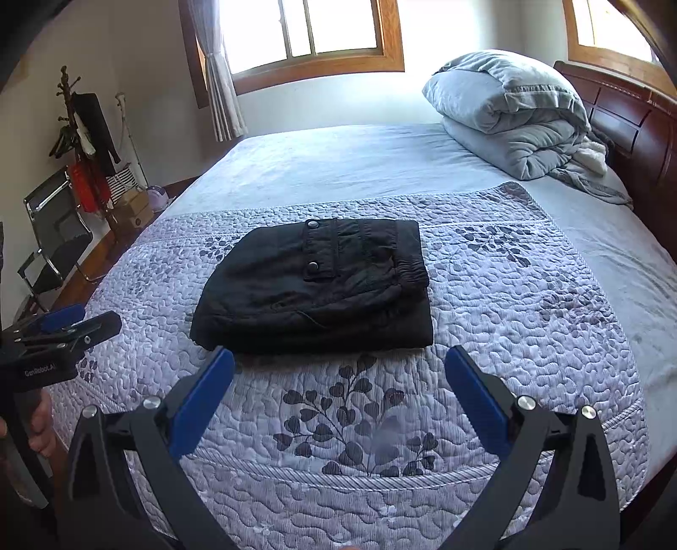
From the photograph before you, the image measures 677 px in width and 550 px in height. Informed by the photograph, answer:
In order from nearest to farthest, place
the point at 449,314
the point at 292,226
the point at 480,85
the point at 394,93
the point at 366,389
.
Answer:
the point at 366,389 → the point at 449,314 → the point at 292,226 → the point at 480,85 → the point at 394,93

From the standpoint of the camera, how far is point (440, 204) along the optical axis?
2.035 feet

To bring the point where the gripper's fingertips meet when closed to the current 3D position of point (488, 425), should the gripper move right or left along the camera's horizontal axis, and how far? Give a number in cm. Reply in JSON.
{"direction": "right", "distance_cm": 5.1}

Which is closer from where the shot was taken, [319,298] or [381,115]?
[319,298]

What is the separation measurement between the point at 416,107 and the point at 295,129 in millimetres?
964

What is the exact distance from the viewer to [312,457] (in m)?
0.25

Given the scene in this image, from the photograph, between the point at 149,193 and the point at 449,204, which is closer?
the point at 449,204

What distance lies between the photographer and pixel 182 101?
62.42 inches

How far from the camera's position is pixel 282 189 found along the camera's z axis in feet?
2.70

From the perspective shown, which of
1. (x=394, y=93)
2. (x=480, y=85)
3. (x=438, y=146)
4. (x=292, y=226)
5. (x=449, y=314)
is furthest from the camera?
(x=394, y=93)

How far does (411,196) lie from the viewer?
2.193 feet

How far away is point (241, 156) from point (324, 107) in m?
0.94

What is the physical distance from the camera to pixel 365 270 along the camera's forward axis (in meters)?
0.35

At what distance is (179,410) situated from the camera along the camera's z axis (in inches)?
2.63

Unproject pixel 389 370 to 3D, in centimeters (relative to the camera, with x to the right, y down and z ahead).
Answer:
(6.4, 12.0, 31.9)

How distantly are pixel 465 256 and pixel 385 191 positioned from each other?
348 mm

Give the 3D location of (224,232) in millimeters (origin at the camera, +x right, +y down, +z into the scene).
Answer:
(-313, -122, 649)

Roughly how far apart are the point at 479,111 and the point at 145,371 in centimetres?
116.5

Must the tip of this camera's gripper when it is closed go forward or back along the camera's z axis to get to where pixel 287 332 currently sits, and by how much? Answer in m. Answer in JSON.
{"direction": "forward", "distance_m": 0.182}

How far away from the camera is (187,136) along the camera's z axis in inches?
72.02

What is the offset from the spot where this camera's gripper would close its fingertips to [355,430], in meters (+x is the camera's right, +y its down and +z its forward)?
(0.017, 0.144, 0.141)

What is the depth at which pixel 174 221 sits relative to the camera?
29.96 inches

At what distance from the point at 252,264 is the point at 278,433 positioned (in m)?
0.25

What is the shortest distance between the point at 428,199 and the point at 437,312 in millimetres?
392

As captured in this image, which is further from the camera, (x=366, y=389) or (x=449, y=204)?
(x=449, y=204)

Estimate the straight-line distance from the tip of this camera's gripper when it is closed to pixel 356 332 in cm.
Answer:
18.6

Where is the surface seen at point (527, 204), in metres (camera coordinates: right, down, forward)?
(0.507, -0.199, 0.552)
